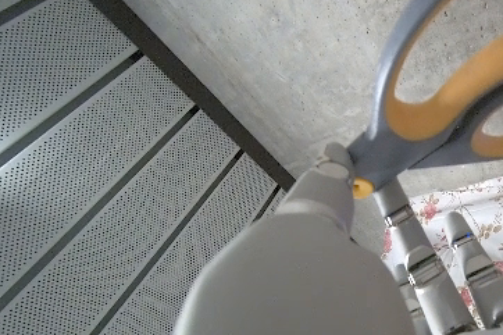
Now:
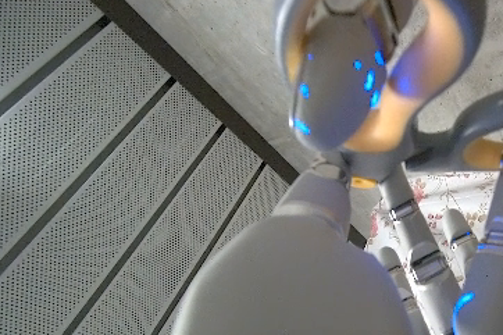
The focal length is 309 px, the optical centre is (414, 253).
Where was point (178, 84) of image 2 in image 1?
[201, 111]
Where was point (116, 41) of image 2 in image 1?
[146, 72]
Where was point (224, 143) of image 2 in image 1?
[241, 167]
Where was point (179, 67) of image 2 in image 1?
[203, 96]
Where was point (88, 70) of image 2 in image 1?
[118, 98]
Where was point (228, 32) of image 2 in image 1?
[251, 63]
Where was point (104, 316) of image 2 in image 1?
[118, 334]
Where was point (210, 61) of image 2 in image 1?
[232, 91]
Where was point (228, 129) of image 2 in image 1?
[245, 154]
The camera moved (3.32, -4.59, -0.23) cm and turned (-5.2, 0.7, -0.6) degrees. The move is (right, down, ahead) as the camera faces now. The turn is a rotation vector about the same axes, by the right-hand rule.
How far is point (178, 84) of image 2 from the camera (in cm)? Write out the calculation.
Match in image 1: (201, 111)
Lens distortion: small, but non-square pixels can throw off triangulation
Depth ≈ 117.1 cm
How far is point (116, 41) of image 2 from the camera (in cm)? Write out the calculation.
Match in image 1: (146, 72)
Lens distortion: small, but non-square pixels can throw off triangulation
Depth ≈ 103.2 cm
